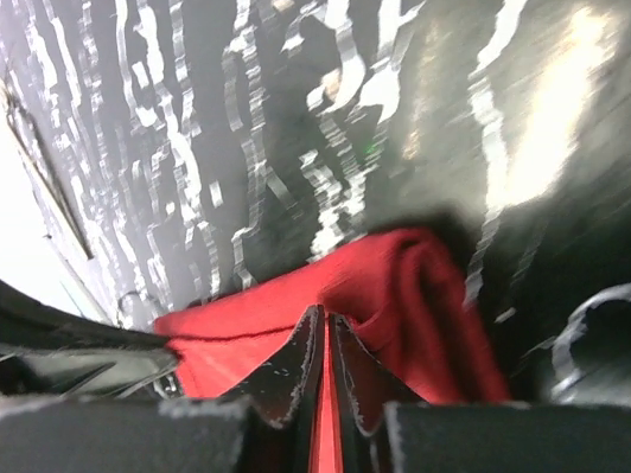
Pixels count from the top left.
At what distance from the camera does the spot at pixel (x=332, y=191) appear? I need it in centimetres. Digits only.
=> 14.3
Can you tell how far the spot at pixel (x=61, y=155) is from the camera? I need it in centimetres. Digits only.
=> 40.6
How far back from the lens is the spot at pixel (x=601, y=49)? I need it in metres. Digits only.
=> 0.076
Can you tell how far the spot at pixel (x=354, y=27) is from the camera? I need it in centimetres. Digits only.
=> 11.5
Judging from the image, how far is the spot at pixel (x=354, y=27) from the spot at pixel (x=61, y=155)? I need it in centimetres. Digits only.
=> 37.0
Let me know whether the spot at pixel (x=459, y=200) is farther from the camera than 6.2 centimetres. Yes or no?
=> yes
